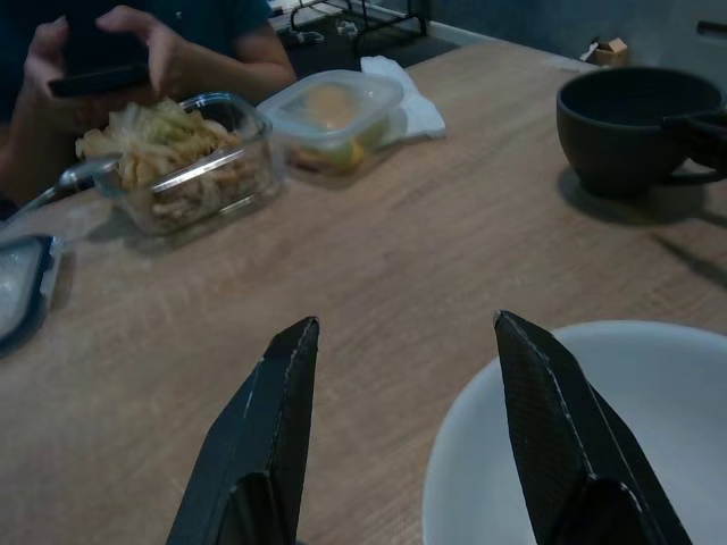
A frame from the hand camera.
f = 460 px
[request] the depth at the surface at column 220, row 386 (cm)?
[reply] 26.6 centimetres.
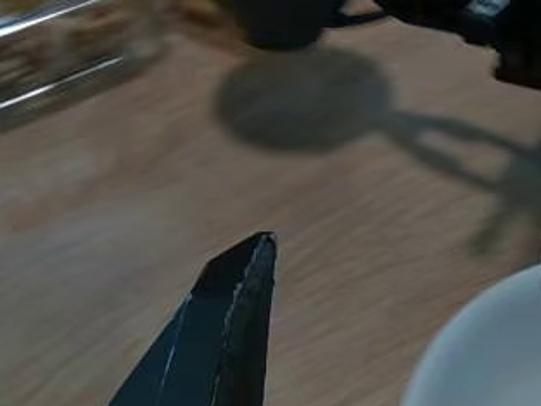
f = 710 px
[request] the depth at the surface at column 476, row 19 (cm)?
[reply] 25.2 centimetres.
